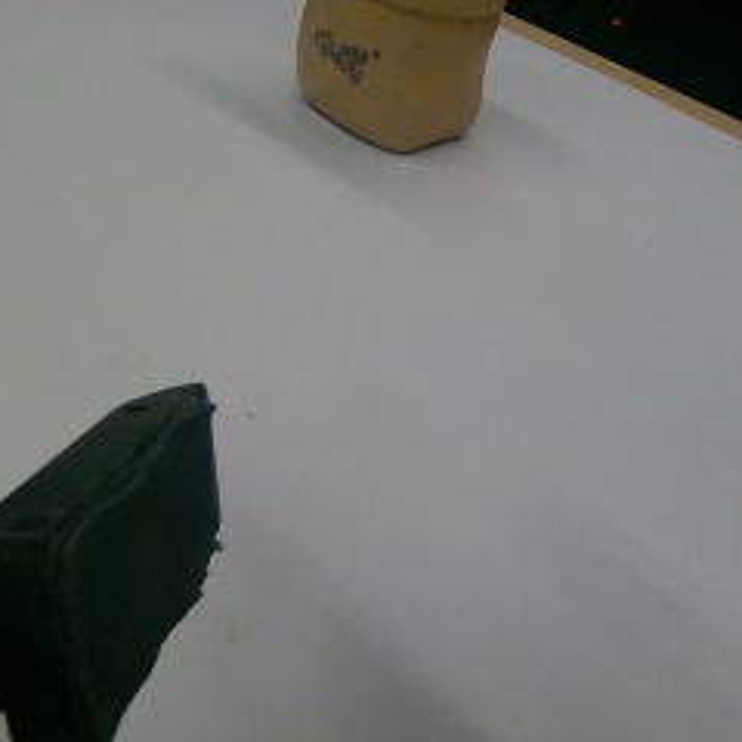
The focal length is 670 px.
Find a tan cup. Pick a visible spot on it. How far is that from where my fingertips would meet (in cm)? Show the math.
Where the fingertips would meet: pixel (493, 410), depth ~ 11.2 cm
Tan cup: pixel (400, 69), depth ~ 26.6 cm
Forward = object depth - fingertip depth = 26.6 - 11.2 = 15.4 cm
Right of the fingertips ~ -2.5 cm
Down from the fingertips ~ -12.6 cm
Straight-line distance = sqrt(forward**2 + right**2 + down**2) = sqrt(15.4**2 + (-2.5)**2 + (-12.6)**2) = 20.1 cm
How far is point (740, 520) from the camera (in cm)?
18.0
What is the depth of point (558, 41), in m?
0.490
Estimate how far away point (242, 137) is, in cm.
27.7
